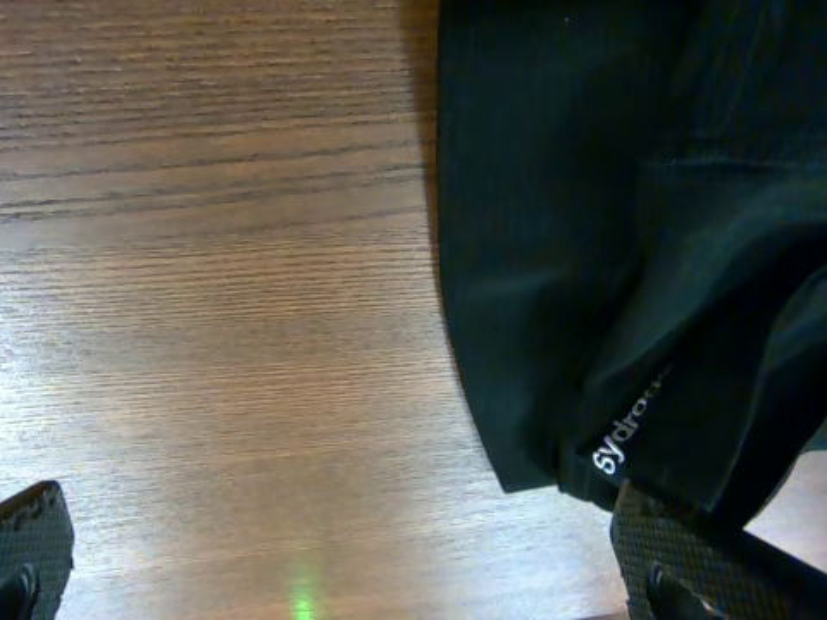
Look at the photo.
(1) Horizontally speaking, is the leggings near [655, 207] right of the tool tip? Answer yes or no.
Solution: Yes
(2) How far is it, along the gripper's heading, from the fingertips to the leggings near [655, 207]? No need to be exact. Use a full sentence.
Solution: Looking down the gripper's axis, the fingertips are behind the leggings near [655, 207] by 6 cm.
